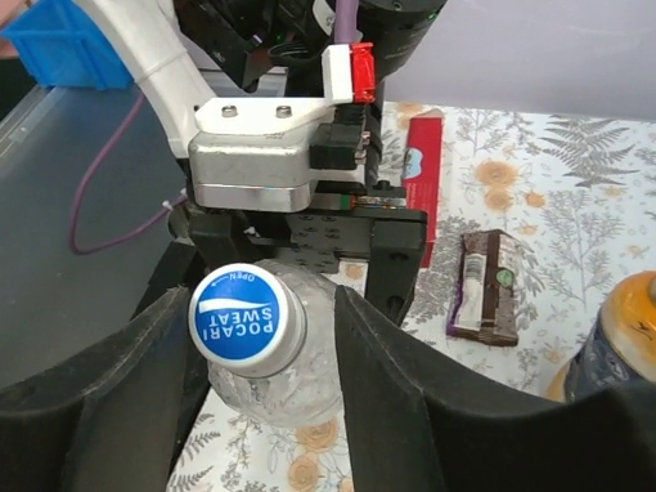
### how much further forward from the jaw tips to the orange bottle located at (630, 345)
5.6 centimeters

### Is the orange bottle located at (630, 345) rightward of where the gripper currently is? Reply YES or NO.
YES

